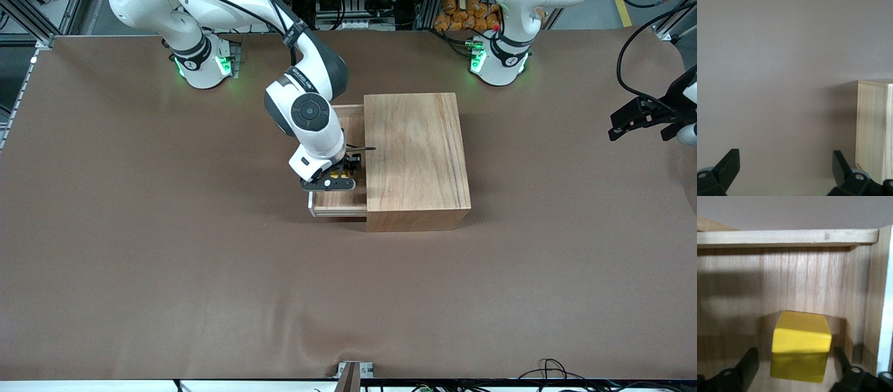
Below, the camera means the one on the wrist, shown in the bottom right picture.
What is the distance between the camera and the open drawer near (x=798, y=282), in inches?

around 6.8 inches

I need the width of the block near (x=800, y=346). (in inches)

around 2.0 inches

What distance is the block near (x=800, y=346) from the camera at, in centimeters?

around 13.8 centimeters

